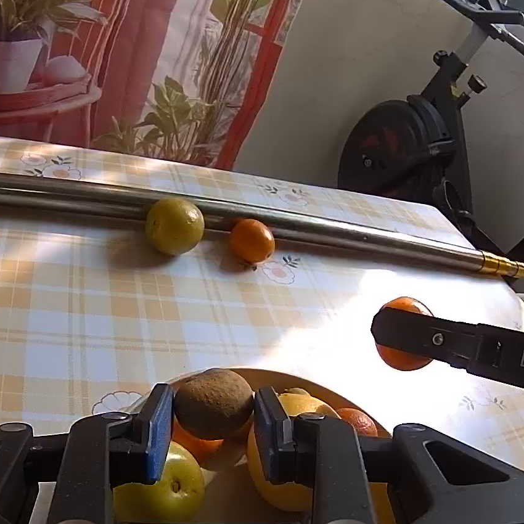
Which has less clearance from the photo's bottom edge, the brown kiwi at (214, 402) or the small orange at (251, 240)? The brown kiwi.
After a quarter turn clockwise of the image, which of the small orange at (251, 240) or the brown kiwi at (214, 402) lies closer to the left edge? The brown kiwi.
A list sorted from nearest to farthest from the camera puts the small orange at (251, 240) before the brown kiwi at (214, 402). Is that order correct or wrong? Wrong.
